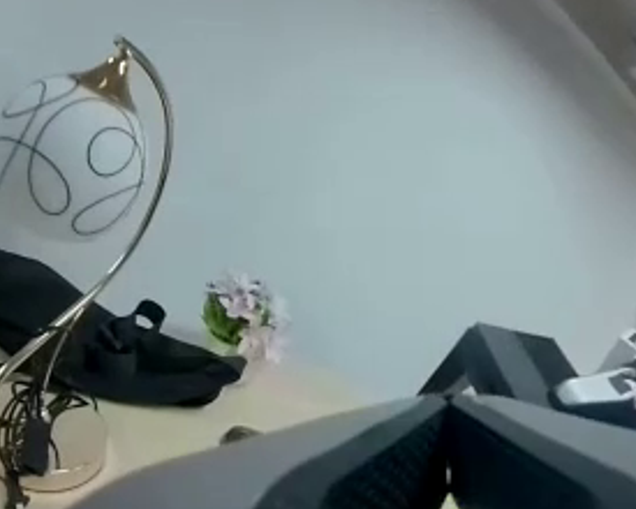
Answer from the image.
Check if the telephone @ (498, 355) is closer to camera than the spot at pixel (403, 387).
Yes
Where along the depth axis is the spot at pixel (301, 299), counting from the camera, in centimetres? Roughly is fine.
130 cm
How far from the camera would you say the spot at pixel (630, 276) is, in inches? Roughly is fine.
68 in
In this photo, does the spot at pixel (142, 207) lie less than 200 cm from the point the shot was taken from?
Yes
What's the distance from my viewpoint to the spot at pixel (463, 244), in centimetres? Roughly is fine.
140 cm
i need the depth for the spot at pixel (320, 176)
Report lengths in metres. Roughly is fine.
1.24 m
